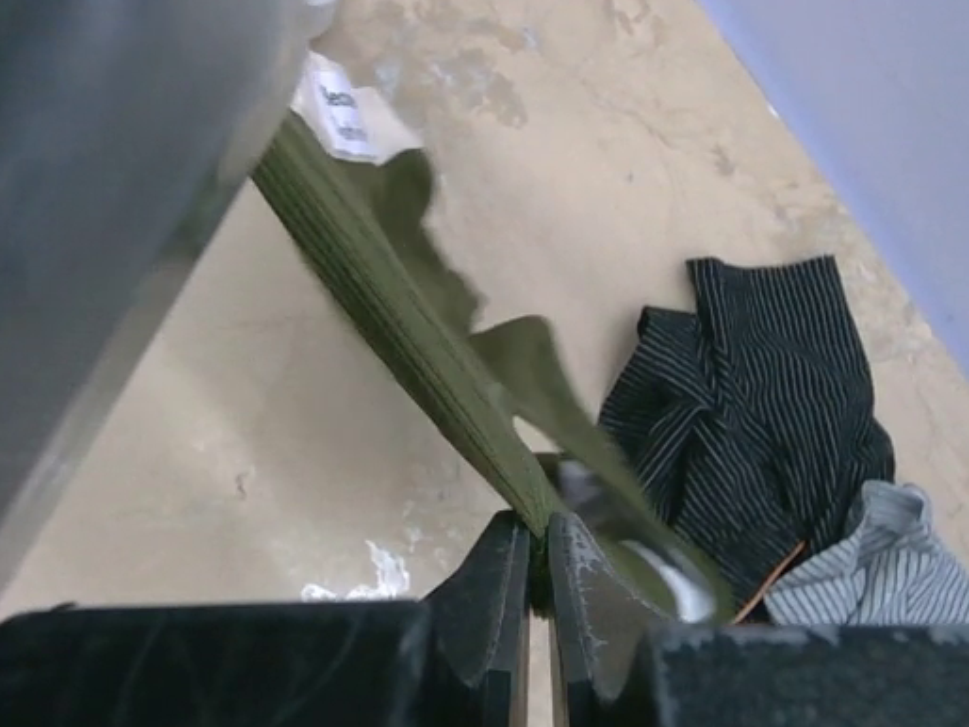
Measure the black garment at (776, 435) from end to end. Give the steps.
Real span ≈ 17.0 cm
Edge pixels: (696, 309), (839, 534)
Span in pixels = sqrt((839 - 696)^2 + (534 - 309)^2) = 267 px
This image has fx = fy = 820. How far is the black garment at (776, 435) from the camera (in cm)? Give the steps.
Distance from the camera = focal length * real span / span in pixels = 820 * 17.0 / 267 = 52.2 cm
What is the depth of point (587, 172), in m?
0.532
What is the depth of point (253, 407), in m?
0.423
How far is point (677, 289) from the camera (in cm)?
54.1
